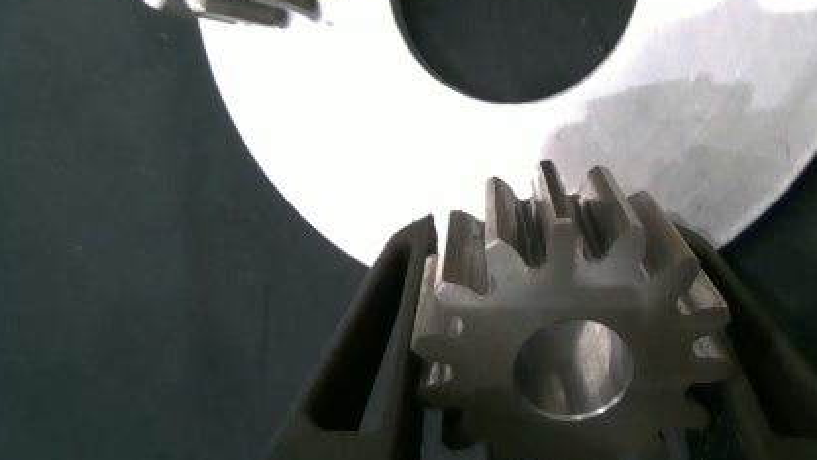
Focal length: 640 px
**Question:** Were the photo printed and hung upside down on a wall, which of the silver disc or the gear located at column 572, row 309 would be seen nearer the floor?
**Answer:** the silver disc

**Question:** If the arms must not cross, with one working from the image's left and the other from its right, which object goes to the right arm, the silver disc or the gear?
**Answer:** the silver disc

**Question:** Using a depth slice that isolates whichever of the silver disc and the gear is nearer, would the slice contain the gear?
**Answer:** yes

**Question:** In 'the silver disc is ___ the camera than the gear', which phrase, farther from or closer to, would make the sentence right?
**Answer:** farther from

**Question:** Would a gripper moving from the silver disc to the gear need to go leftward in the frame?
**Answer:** yes

